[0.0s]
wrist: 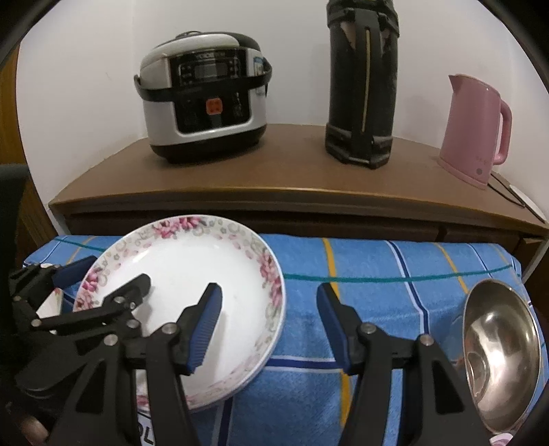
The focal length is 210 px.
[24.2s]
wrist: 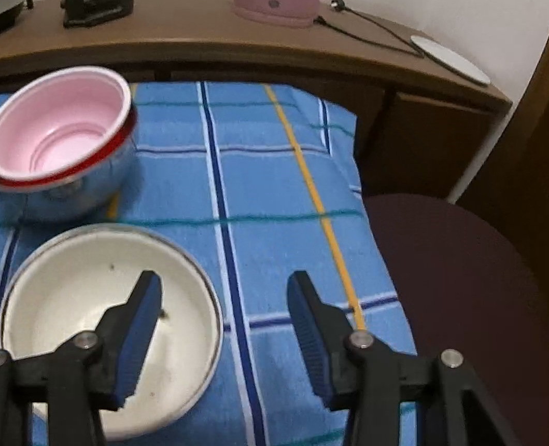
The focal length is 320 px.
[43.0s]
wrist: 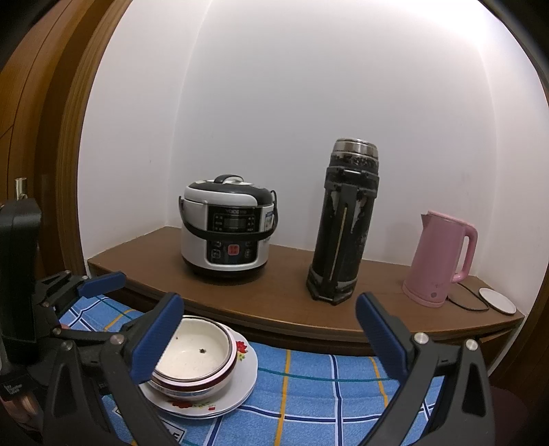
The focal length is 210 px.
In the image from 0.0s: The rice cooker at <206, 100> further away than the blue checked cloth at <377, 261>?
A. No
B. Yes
B
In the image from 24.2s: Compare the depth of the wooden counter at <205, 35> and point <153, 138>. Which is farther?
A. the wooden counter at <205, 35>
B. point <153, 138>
A
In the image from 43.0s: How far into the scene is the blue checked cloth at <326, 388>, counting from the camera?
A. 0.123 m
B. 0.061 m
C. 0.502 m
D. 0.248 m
D
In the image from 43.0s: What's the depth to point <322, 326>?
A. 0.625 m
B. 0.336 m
B
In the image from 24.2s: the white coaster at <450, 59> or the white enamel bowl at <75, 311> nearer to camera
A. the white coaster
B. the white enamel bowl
B
